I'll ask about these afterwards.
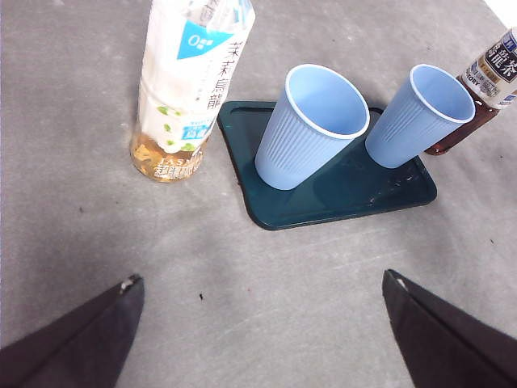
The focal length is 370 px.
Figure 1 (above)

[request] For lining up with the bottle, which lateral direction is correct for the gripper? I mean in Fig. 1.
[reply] right
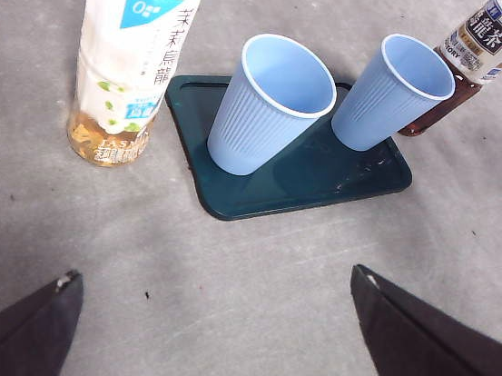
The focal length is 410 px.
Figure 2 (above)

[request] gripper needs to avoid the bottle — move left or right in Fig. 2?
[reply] left
